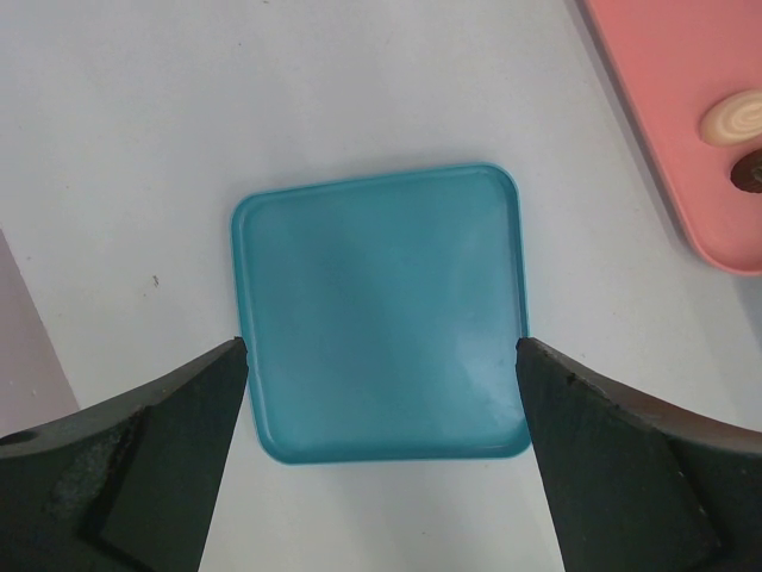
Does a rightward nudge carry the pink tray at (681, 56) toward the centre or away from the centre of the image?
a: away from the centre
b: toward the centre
a: away from the centre
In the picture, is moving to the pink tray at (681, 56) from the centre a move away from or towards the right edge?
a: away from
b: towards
b: towards
